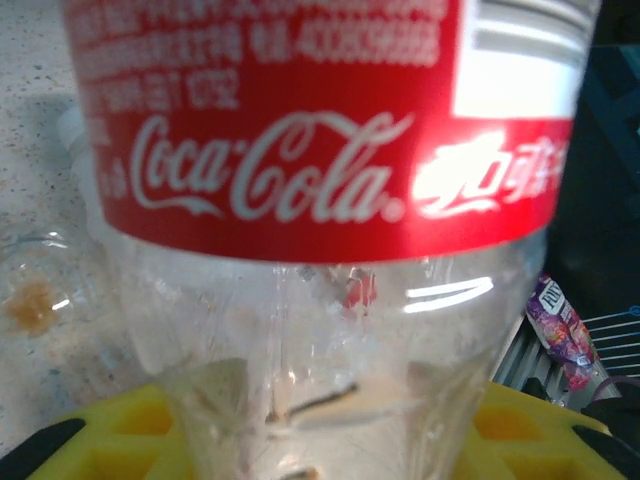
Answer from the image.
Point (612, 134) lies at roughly 53.2 centimetres from the camera.
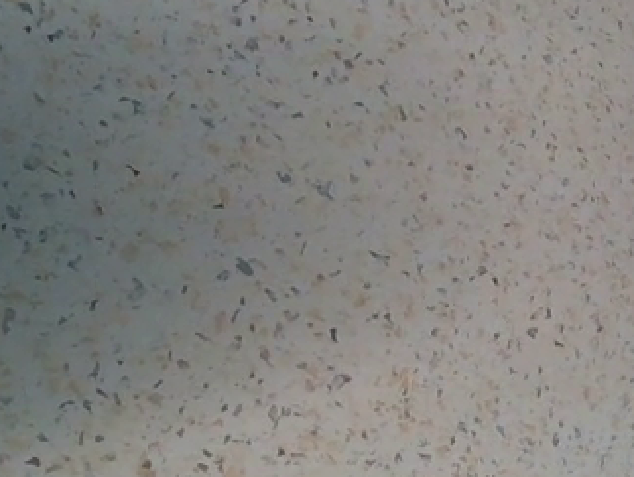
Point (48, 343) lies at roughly 16.4 centimetres from the camera.
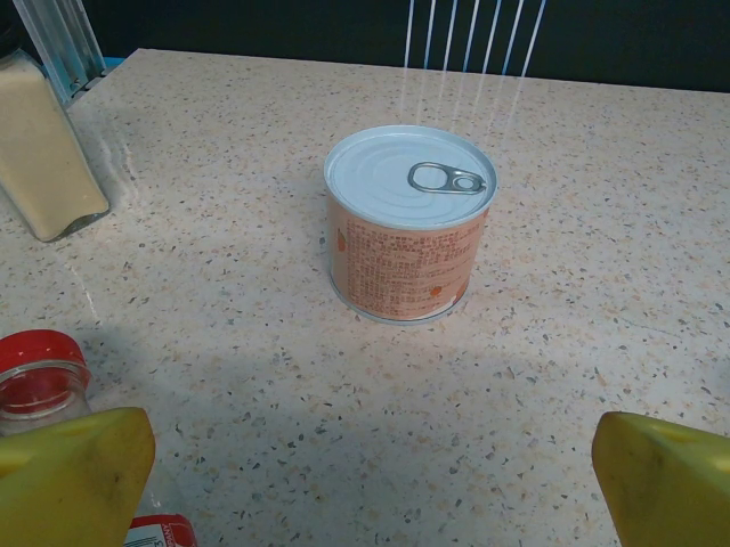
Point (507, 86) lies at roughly 39.4 centimetres from the camera.
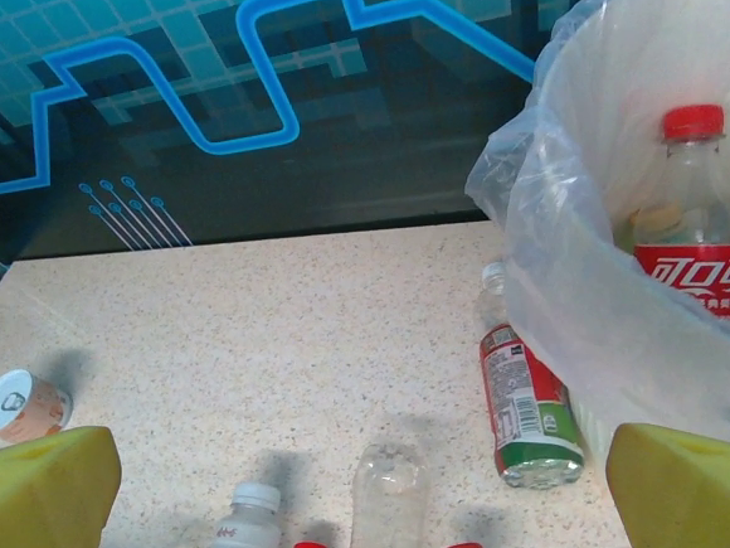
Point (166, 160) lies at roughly 57.9 centimetres from the camera.
